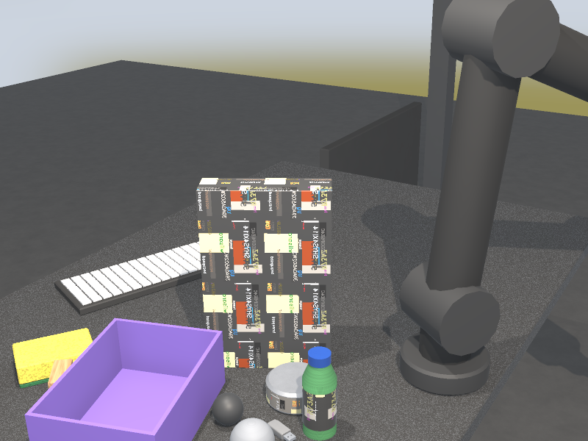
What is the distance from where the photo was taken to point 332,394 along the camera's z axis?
0.955 metres

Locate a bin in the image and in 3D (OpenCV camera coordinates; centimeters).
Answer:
(134, 386), at (-23.4, 24.2, 108.8)

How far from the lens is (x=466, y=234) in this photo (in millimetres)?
997

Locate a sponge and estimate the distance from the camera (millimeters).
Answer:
[45,353], 1110 millimeters

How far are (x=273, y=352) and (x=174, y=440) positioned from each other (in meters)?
0.244

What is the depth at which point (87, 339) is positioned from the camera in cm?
114.5

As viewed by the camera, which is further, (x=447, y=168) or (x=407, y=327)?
(x=407, y=327)

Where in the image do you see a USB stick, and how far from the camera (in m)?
(281, 431), 0.978 m

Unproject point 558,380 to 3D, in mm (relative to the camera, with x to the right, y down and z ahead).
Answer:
(768, 463, 2157)

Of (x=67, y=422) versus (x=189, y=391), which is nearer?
(x=67, y=422)

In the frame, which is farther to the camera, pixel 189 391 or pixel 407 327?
pixel 407 327

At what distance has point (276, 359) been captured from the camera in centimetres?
112.4

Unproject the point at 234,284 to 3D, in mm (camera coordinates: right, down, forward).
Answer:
(-87, 92, 1077)

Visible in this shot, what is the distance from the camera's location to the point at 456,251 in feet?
3.306

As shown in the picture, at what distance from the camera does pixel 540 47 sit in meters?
0.910

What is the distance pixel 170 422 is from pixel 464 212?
463mm

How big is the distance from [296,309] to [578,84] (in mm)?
495

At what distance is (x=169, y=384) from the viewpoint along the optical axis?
1.091 m

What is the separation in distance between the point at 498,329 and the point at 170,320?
54.9cm

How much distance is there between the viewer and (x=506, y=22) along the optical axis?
0.879 metres

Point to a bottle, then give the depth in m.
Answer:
[319, 395], 0.948 m
